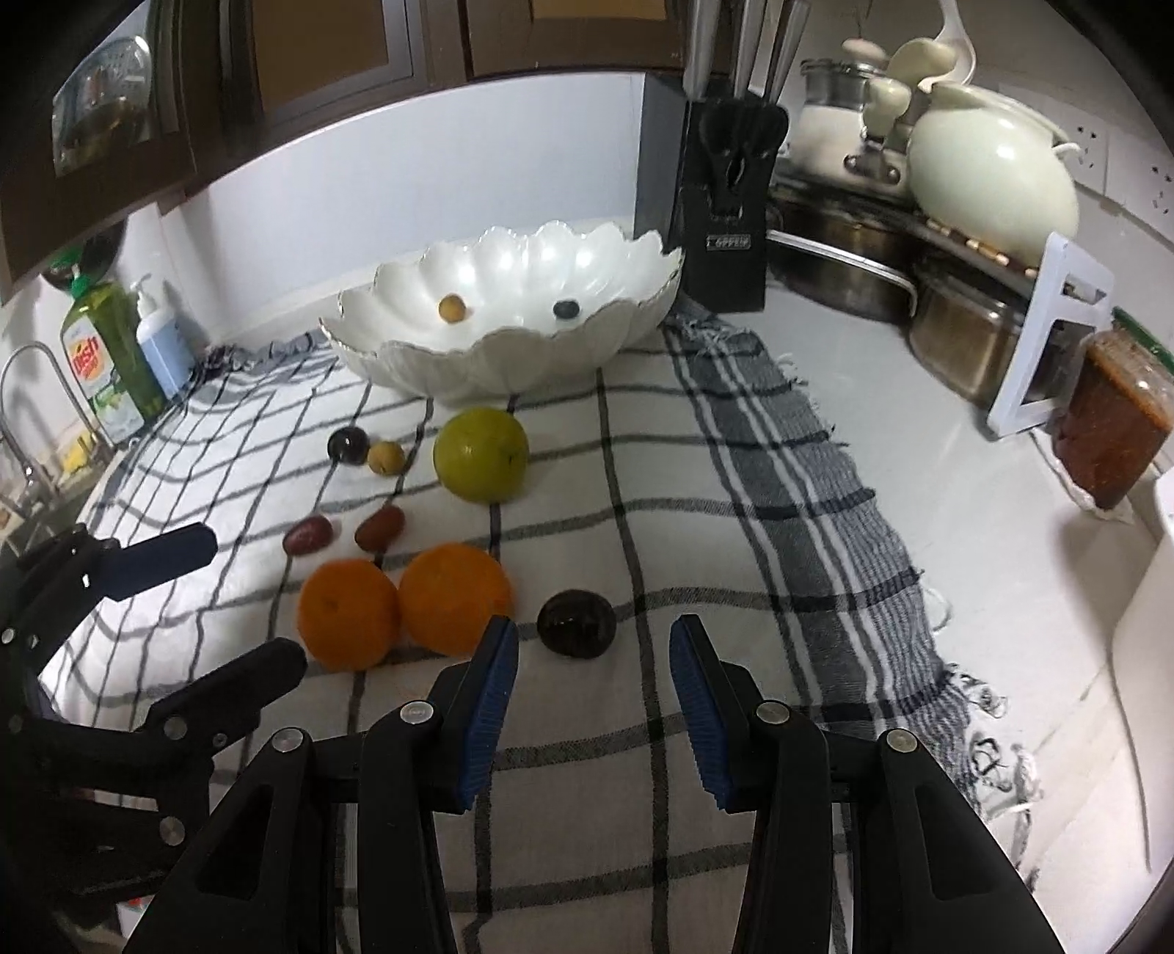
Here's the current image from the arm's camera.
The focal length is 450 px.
Query: To head to the white bowl @ (x=514, y=346), should the dark fruit @ (x=577, y=622) move down or up in the image?
Result: Up.
Query: Looking at the gripper camera image, is the dark fruit @ (x=577, y=622) narrower than 5 centimetres?
Result: Yep.
